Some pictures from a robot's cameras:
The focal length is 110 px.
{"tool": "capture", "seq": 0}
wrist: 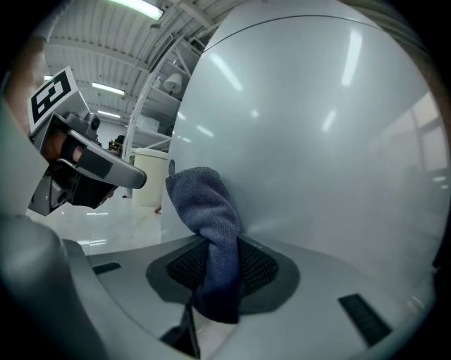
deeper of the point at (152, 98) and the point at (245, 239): The point at (152, 98)
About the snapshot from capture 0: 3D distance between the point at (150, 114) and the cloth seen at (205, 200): 69 in
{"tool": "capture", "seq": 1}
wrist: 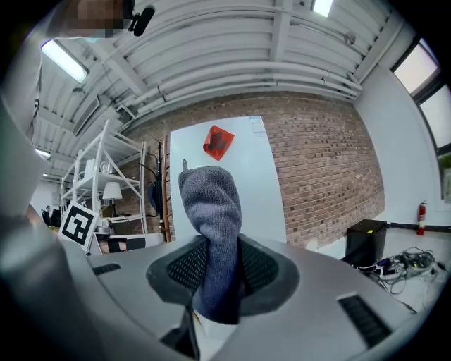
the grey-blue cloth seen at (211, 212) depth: 4 in
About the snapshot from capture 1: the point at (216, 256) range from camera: 4 in
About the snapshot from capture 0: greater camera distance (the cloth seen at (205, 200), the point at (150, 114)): The point at (150, 114)
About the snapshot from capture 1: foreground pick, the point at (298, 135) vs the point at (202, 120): The point at (298, 135)
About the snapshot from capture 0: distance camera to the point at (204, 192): 4 in
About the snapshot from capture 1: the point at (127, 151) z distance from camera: 43 in
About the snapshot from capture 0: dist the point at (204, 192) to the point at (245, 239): 2 in
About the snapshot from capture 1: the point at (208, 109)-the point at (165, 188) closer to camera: The point at (165, 188)
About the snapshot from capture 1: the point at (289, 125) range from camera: 44 in
